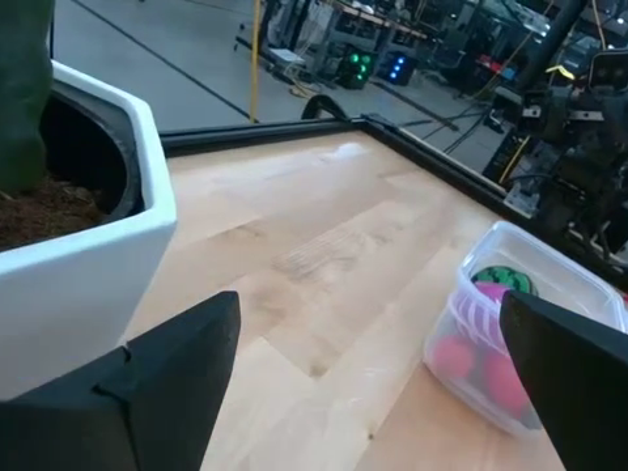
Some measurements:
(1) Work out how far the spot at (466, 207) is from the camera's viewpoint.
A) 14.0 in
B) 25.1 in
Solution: B
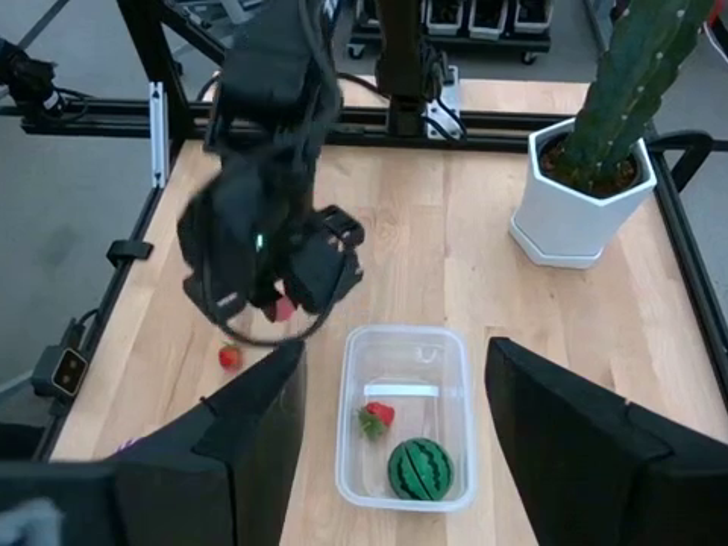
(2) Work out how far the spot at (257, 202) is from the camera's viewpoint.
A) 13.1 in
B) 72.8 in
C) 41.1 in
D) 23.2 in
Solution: A
